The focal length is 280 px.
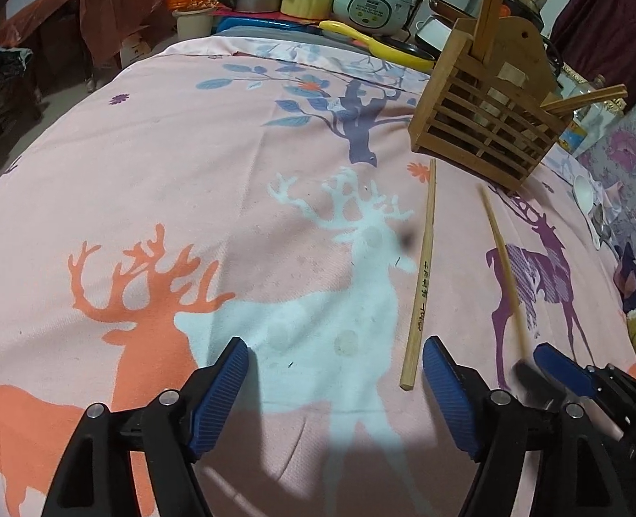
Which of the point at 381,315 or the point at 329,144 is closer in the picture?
the point at 381,315

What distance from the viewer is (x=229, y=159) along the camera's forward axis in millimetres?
188

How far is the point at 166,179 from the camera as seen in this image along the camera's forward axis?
0.17 m

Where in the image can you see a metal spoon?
[604, 226]

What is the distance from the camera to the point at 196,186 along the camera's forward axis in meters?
0.17

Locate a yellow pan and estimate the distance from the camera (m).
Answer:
[376, 45], 0.471 m

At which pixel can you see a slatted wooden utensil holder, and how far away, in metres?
[487,107], 0.207 metres

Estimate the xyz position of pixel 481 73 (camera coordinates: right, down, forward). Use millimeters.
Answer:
(143, -170, 182)

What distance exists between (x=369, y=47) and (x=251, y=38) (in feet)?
0.91

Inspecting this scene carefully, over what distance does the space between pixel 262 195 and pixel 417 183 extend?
5.19 inches

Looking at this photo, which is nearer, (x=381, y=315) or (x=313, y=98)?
(x=381, y=315)

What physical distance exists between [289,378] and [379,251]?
0.09 metres

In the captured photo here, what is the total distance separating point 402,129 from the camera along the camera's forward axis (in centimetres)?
27.8

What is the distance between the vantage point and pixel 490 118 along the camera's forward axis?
214mm

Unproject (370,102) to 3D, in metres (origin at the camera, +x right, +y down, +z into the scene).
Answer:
(0.057, -0.178, 0.284)

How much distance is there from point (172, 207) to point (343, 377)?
0.450 ft

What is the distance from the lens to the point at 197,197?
0.16 metres

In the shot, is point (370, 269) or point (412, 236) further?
point (412, 236)

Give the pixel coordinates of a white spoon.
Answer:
(583, 191)

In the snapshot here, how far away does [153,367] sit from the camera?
0.10m

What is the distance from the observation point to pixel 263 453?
97mm
